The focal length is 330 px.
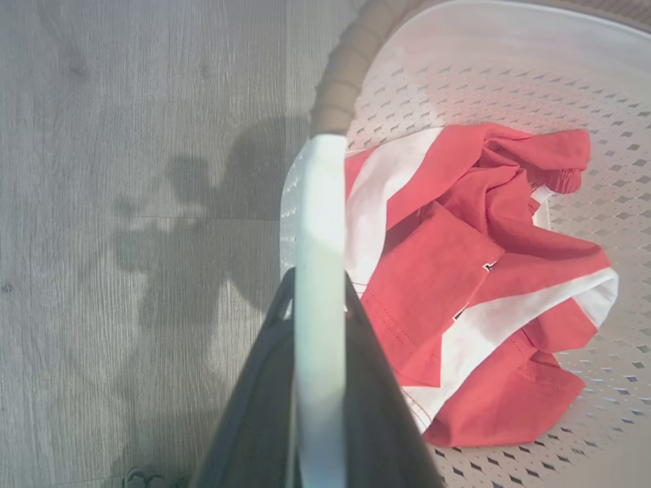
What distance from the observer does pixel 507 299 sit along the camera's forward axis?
175mm

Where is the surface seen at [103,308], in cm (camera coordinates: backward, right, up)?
(-37.0, -24.8, -7.2)

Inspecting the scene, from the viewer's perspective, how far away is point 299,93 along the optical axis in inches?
16.57

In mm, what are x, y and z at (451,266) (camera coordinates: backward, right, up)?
(-178, 67, -12)

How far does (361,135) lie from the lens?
0.18m

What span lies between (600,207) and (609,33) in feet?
0.51

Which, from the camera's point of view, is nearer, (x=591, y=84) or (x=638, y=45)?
(x=638, y=45)

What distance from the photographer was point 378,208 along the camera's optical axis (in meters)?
0.18

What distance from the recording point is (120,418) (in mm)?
384

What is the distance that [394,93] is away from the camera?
15.8cm

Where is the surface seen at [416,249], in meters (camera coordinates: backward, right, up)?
(-0.185, 0.050, -0.003)

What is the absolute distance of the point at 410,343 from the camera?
178 millimetres

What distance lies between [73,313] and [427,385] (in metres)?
0.38

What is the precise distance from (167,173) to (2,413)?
0.32 metres

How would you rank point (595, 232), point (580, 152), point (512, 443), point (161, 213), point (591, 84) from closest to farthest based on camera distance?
point (591, 84), point (512, 443), point (580, 152), point (595, 232), point (161, 213)

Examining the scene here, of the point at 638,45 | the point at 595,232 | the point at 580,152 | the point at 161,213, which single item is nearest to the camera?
the point at 638,45

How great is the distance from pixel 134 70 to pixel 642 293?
20.39 inches

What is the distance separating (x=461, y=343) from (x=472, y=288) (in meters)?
0.04

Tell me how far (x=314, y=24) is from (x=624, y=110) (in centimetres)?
37.1

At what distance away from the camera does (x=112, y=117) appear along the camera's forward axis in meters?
0.36

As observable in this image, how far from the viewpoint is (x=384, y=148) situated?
0.647 ft

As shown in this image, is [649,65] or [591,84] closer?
[649,65]
